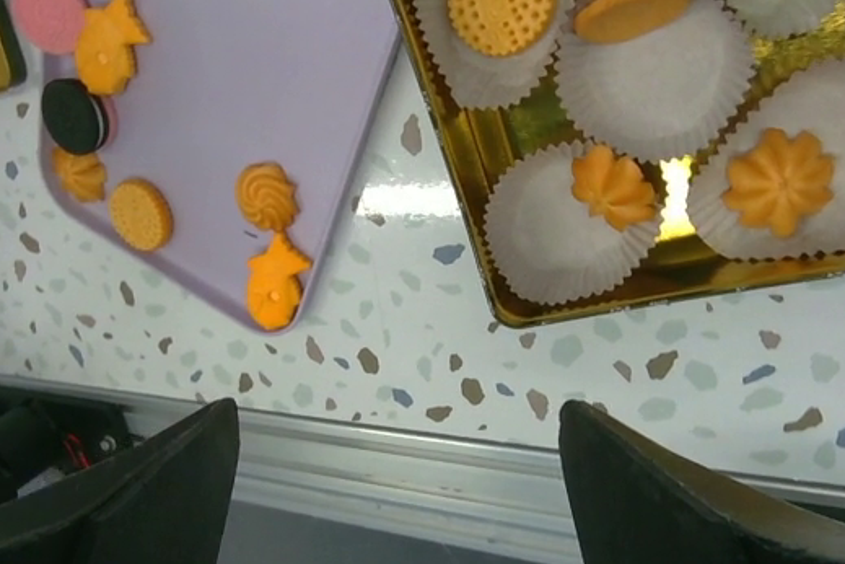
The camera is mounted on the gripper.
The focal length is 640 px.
> Are both of these false from the camera's view: 'the swirl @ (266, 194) is left of the gripper' and 'the gripper is right of the swirl'?
no
> In an upside-down mirrored copy of this picture, flipped only top to bottom, which half holds the part of the lilac tray @ (272, 28): left or right?
left
> In a top-bottom mirrored copy of this photo, which side shows the swirl, right or left?
left
